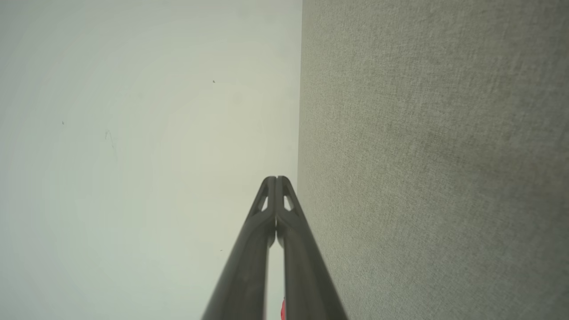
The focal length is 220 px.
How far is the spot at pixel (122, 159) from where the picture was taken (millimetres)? Measured from the camera, the spot at pixel (122, 159) is 592 mm away.
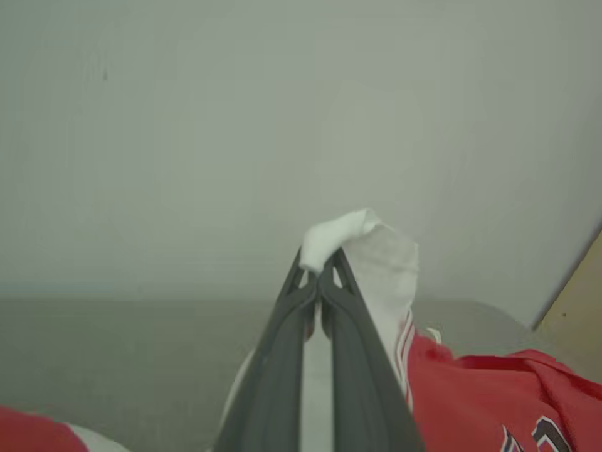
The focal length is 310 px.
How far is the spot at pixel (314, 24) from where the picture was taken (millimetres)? Measured from the camera, the spot at pixel (314, 24) is 423 mm away.
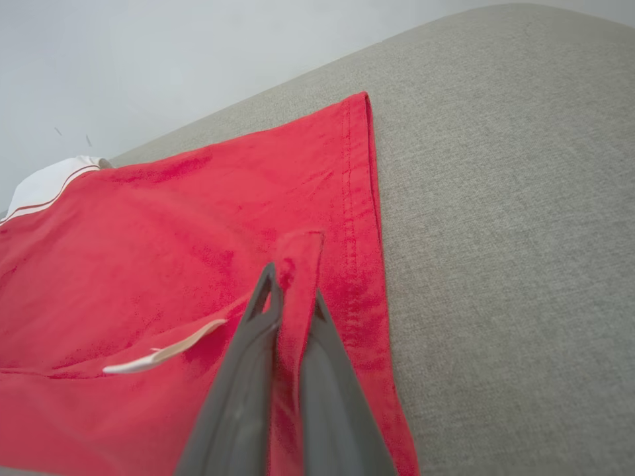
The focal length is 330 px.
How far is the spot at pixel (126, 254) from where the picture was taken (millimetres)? Measured from the camera, the spot at pixel (126, 254) is 217 mm away.
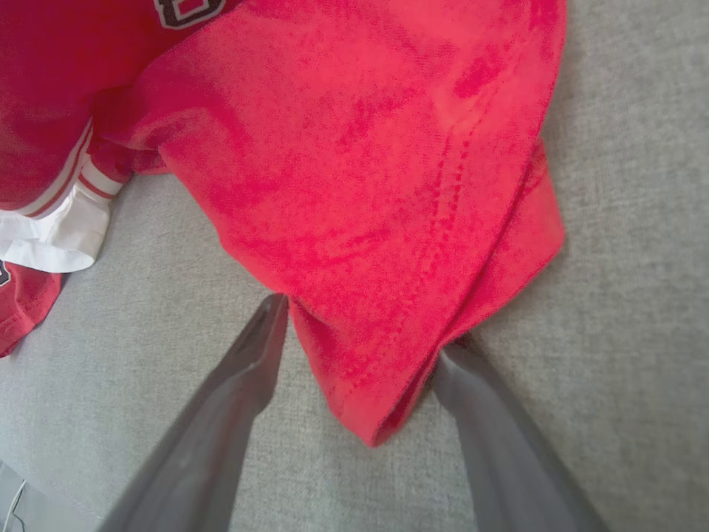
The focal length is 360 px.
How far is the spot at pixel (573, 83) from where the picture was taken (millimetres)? Measured from the camera, the spot at pixel (573, 83) is 94 mm away.
